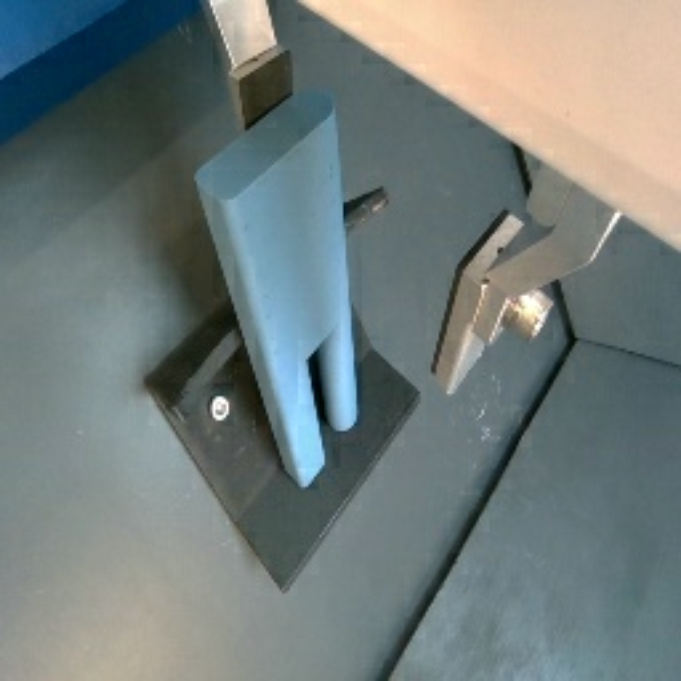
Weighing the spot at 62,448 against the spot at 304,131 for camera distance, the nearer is the spot at 304,131.
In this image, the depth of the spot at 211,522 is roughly 230mm.
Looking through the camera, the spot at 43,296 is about 187mm away.
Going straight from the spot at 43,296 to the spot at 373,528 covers 222mm.
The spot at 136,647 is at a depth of 211mm.
